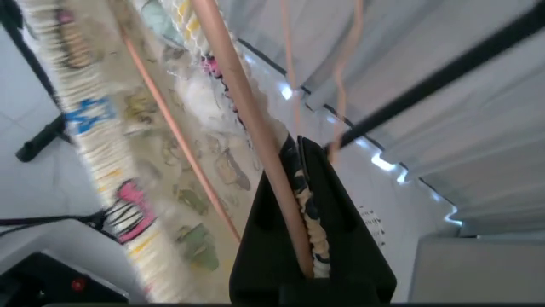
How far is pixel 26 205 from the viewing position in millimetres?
883

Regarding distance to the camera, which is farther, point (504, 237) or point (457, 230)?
point (457, 230)

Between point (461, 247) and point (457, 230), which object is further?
point (457, 230)

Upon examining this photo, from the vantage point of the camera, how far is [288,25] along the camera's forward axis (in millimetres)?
1243

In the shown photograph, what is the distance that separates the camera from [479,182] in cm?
135.2

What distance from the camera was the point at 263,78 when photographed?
4.562 feet

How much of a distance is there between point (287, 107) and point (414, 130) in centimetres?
60.6

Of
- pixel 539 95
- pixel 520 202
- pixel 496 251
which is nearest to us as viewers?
pixel 539 95

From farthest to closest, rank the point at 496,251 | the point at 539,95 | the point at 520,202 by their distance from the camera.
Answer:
the point at 520,202 → the point at 496,251 → the point at 539,95

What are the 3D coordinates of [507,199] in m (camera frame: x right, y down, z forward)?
(1.157, 0.222, 1.330)

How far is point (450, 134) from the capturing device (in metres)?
1.177

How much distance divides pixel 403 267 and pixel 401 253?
62 mm

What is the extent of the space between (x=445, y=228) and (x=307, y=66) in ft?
3.792

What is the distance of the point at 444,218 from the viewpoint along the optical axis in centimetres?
152.0

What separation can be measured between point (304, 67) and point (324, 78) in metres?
0.106

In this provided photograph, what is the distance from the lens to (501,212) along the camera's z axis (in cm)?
136.8

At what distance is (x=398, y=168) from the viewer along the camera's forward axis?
4.840 ft

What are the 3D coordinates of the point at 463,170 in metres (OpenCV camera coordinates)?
(0.948, 0.085, 1.340)

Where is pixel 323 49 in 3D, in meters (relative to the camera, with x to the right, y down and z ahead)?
(0.225, -0.446, 1.174)

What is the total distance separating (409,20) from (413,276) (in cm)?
113.2

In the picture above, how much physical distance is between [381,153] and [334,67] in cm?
55.2

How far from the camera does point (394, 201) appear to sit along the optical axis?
1421 mm
